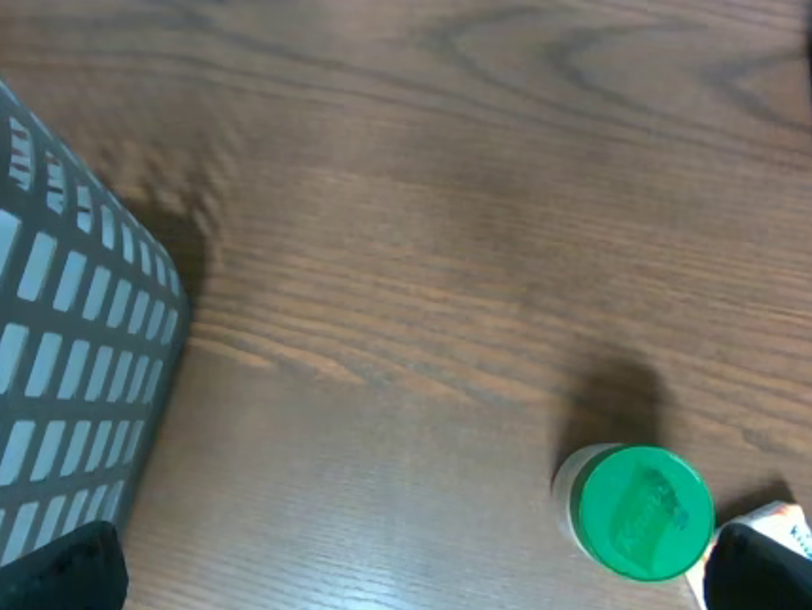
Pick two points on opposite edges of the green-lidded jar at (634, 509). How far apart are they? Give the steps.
True size ≈ 6.4 cm
Edge pixels: (634, 446), (634, 578)
Size in pixels = 578 - 446 = 132 px
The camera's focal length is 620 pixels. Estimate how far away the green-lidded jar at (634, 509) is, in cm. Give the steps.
Depth = focal length * true size / size in pixels = 620 * 6.4 / 132 = 30.1 cm
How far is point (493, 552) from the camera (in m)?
0.383
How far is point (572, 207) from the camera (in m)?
0.413
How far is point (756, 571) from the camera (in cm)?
8.4
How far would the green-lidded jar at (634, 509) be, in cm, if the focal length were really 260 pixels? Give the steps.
Depth = focal length * true size / size in pixels = 260 * 6.4 / 132 = 12.6 cm
